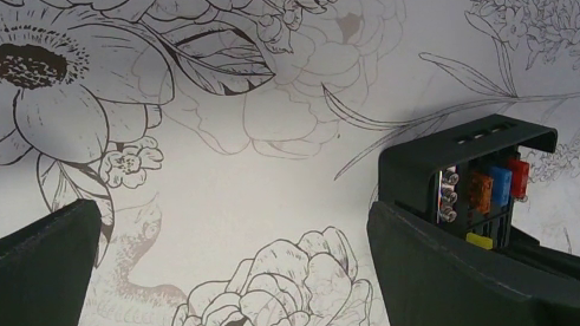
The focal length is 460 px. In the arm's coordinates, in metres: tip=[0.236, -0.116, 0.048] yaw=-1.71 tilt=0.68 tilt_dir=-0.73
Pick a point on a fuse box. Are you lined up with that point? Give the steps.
Fuse box: at (469, 178)
Spot straight below the gripper: (177, 166)
Offset right in the picture ≈ 0.141 m
Offset up in the picture ≈ -0.020 m
Picture right, in the arm's axes = (cos(yaw), sin(yaw)) = (cos(-1.71), sin(-1.71)) = (-0.139, -0.990)
Picture up, in the arm's axes = (-sin(yaw), cos(yaw)) = (0.990, -0.139)
Move = offset right * picture right + offset up * picture up = 0.141 * (-0.139, -0.990) + (-0.020) * (0.990, -0.139) = (-0.039, -0.137) m
New position = tip + move = (0.236, -0.116) + (-0.039, -0.137) = (0.197, -0.253) m
Distance to move = sqrt((-0.039)^2 + (-0.137)^2) = 0.142 m
Lined up (within 0.02 m)? 0.142 >= 0.02, so no
